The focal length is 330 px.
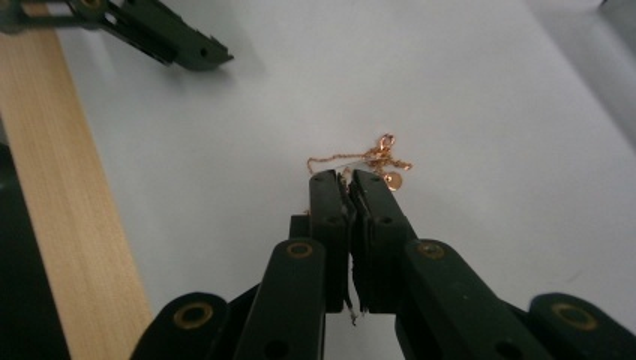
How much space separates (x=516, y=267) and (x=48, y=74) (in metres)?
0.244

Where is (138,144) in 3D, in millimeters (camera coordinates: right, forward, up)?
(-78, 141, 16)

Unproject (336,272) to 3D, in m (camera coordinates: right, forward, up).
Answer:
(0.005, 0.081, -0.023)

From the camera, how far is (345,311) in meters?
0.124

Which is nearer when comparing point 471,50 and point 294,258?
point 294,258

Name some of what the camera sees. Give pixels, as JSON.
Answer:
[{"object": "thin gold necklace", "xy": [374, 159]}]

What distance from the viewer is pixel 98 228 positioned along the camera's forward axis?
0.522 ft

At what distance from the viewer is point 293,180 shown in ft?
0.436

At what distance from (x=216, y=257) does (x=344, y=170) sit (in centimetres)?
6.2

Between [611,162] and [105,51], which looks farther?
[105,51]

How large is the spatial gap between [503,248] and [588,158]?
4.8 centimetres

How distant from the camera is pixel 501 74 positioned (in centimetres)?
13.1

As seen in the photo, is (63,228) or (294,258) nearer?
(294,258)

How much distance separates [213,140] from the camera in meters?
0.138

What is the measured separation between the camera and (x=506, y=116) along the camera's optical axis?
12.9cm

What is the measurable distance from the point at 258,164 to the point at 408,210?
6.3 cm

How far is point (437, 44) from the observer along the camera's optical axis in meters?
0.135

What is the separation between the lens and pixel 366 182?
0.098 meters
